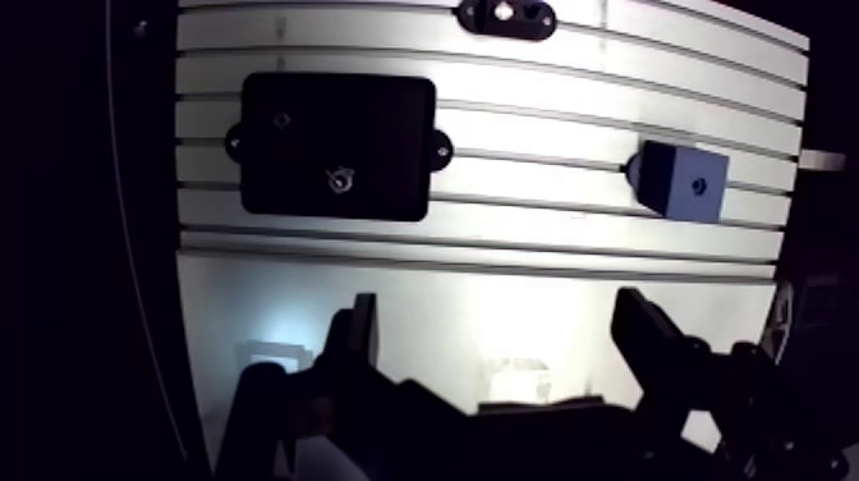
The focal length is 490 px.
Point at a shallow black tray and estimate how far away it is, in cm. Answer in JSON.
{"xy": [295, 114], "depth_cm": 48.9}
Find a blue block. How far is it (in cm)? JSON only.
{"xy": [684, 181], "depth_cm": 45.2}
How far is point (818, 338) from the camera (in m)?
1.718
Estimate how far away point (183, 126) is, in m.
0.495
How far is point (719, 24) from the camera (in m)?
0.468
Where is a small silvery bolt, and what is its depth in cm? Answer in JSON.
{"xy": [340, 181], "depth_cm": 50.9}
